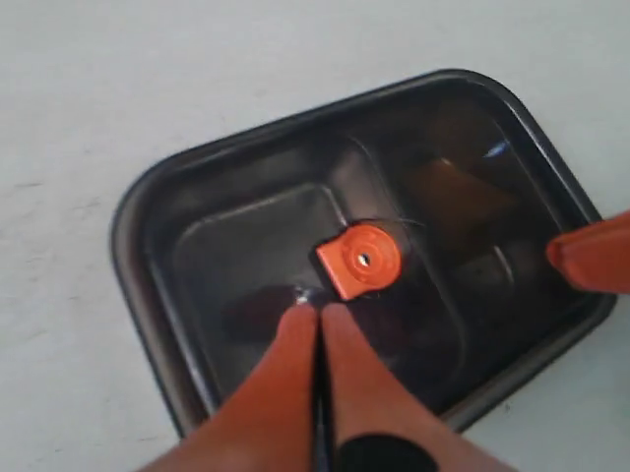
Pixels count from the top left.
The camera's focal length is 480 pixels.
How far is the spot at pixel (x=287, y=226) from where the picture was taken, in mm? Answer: about 280 millimetres
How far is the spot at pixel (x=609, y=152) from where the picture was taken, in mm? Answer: about 368 millimetres
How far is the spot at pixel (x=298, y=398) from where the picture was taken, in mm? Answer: about 77 millimetres
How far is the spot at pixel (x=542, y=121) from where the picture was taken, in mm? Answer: about 363 millimetres
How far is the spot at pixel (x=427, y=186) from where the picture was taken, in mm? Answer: about 294 millimetres
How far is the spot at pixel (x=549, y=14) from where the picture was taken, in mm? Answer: about 409 millimetres
